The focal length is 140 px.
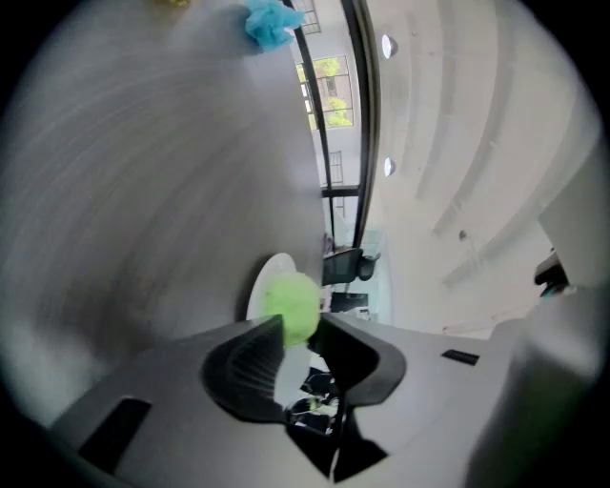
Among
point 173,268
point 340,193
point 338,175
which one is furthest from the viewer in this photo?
point 338,175

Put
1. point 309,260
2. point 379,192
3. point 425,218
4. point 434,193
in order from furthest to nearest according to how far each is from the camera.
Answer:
point 379,192 > point 425,218 > point 434,193 > point 309,260

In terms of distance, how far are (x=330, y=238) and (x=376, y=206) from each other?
166.53 inches

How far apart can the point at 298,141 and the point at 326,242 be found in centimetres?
55.9

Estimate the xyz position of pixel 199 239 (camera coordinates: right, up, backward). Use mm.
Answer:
(-63, 2, -77)

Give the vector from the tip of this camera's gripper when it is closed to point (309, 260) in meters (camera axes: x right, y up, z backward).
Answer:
(0.009, 0.005, -0.284)

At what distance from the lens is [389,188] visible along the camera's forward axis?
4.218 metres

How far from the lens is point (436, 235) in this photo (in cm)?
293.9

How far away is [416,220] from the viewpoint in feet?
11.077

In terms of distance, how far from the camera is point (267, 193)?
160 mm

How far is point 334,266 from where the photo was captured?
96.5 centimetres

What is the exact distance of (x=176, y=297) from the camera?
0.060 metres

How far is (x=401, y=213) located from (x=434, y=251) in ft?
4.672

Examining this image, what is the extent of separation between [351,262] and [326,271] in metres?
0.184

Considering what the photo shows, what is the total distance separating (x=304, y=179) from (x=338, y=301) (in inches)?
56.49

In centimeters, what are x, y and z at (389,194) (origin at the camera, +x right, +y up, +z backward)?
(278.4, 156.9, -413.2)

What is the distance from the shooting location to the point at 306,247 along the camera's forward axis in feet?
1.192

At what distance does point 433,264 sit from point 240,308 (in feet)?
13.605

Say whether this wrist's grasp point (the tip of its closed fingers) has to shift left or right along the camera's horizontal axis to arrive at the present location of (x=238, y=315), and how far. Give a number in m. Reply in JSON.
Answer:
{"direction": "left", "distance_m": 0.067}

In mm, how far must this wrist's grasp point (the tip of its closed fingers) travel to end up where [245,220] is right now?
96

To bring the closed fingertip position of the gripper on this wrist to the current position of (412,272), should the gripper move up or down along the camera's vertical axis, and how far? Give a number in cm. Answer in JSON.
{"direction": "down", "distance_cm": 64.6}

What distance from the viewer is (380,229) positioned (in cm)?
382.8

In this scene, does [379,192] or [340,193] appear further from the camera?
[379,192]

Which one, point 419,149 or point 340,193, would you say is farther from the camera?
point 419,149

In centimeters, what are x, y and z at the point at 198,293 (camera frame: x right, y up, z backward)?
(-6.4, -3.1, -7.5)

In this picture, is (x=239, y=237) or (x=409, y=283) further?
(x=409, y=283)

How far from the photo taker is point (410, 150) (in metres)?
3.281
